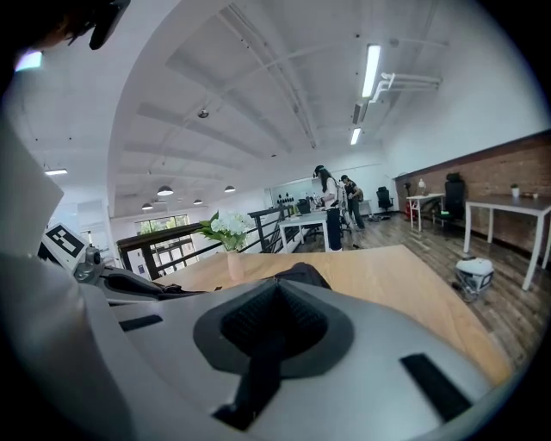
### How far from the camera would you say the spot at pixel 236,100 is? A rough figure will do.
226 cm

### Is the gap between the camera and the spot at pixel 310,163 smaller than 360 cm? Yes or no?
no

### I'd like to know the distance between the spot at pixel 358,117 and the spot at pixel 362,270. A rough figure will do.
361 cm

